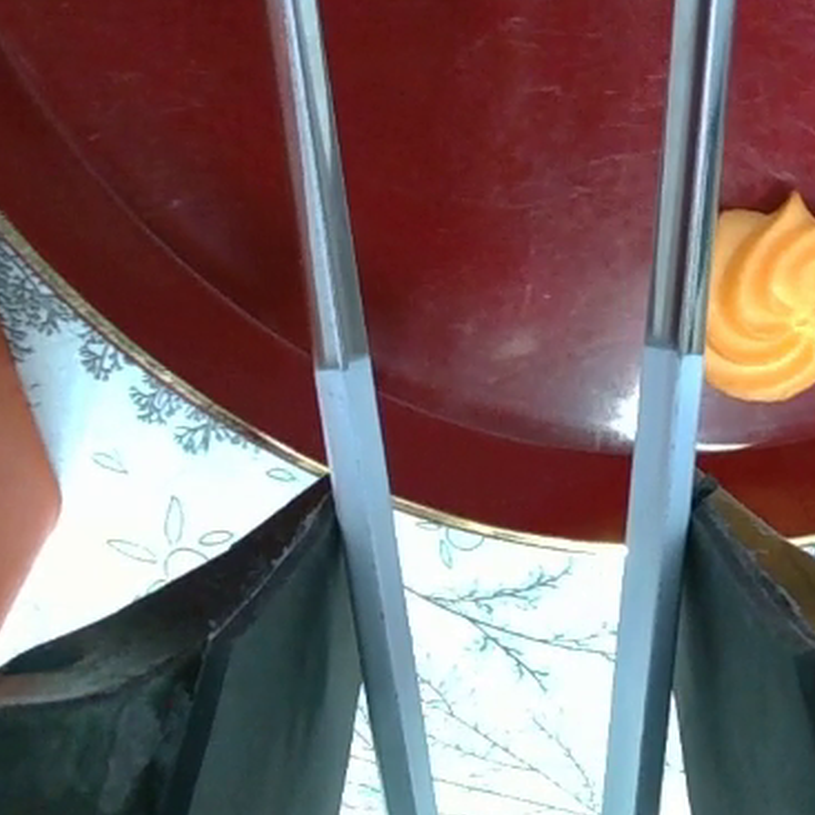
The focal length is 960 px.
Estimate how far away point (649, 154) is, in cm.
18.2
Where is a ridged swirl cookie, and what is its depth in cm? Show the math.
Location: (789, 307)
Edges: (789, 198), (789, 396)
Span in the image = 396 - 198 = 198 px
True span ≈ 3.9 cm
Distance from the camera = focal length × true span / span in the image = 960 × 3.9 / 198 = 18.9 cm
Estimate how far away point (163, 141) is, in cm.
16.5
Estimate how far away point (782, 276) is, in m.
0.181
